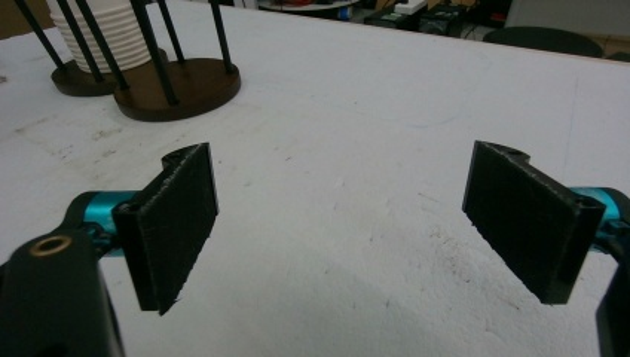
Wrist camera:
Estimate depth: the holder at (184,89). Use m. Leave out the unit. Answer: 0.271
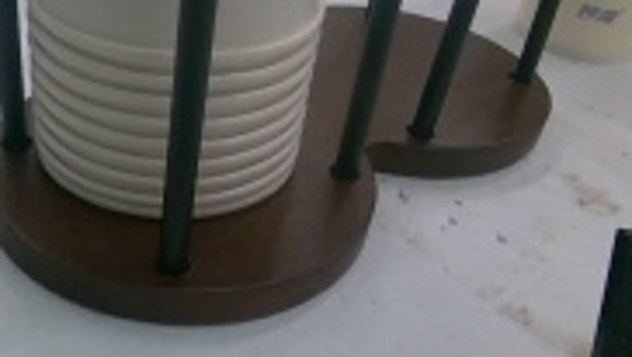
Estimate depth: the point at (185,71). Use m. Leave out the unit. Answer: 0.139
